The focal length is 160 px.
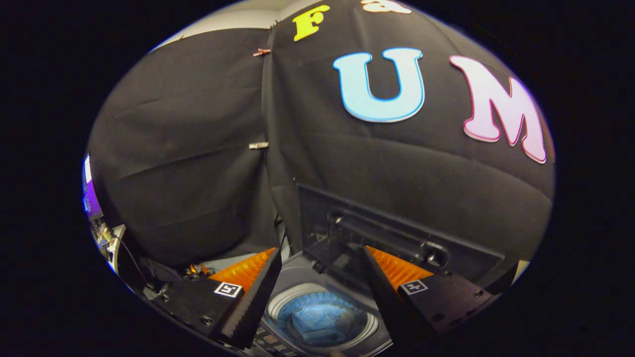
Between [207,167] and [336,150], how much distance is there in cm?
70.9

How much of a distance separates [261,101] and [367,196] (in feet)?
2.75

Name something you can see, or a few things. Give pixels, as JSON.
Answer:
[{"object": "lid", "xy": [397, 233]}, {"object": "clothes", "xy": [317, 320]}]

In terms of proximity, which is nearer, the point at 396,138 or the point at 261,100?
the point at 396,138

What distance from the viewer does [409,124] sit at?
40.1 cm

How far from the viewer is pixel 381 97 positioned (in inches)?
16.54

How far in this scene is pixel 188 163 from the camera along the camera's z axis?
2.162 ft

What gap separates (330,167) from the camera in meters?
0.69

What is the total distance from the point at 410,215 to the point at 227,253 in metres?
1.36

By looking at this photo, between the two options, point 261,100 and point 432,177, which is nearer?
point 432,177

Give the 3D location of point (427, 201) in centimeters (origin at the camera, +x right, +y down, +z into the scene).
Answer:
(34.1, 5.9, 43.8)

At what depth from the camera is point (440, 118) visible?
1.057 ft

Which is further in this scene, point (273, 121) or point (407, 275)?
point (273, 121)

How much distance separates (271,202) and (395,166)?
2.793 ft

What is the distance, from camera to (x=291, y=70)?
615 mm

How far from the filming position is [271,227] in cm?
115.7

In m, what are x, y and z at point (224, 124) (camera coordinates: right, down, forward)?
(-0.529, -0.386, 0.717)

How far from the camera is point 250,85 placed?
70.7 centimetres
